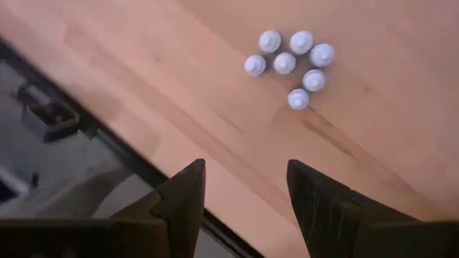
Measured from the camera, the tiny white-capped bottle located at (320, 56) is 17 centimeters away.
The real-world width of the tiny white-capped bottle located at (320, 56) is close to 2 centimeters.
